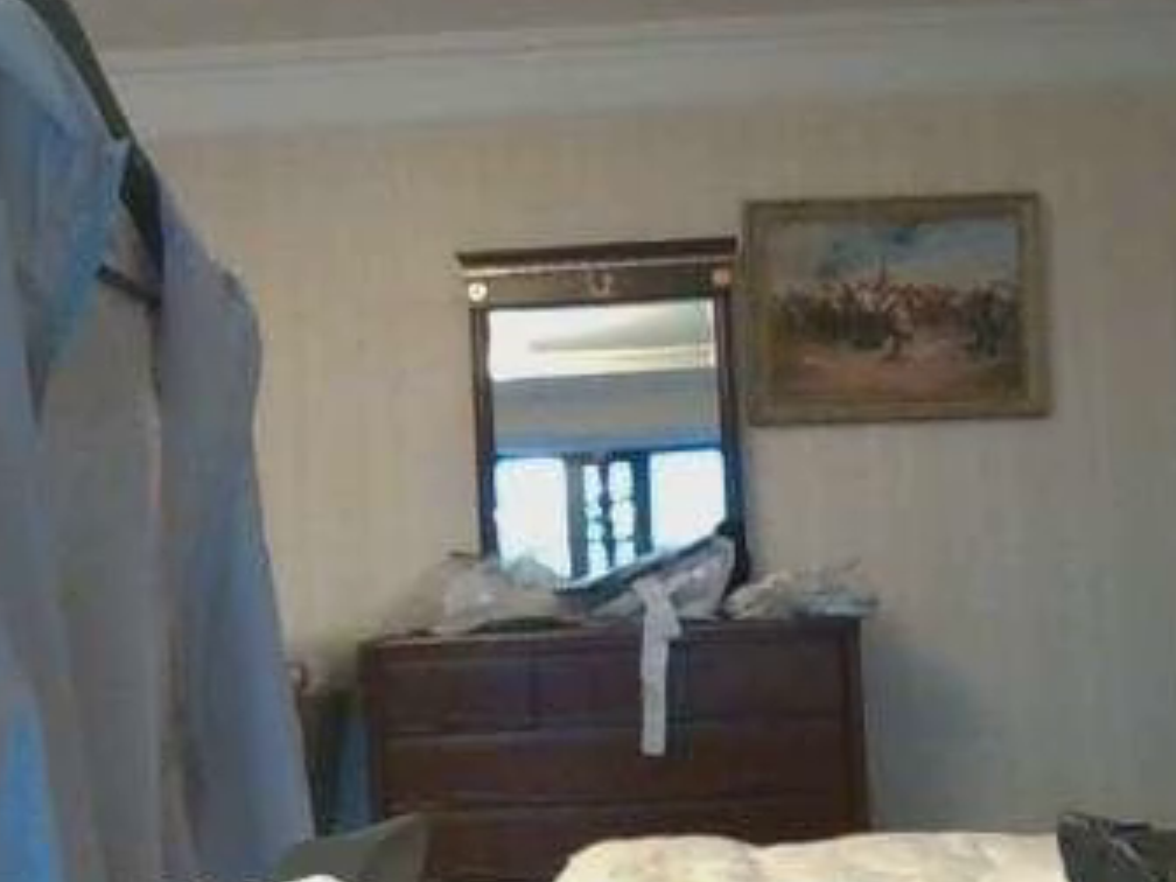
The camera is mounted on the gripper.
Prompt: the painting at x=894, y=306, width
A) 0.79m
B) 1.55m
Response: A) 0.79m

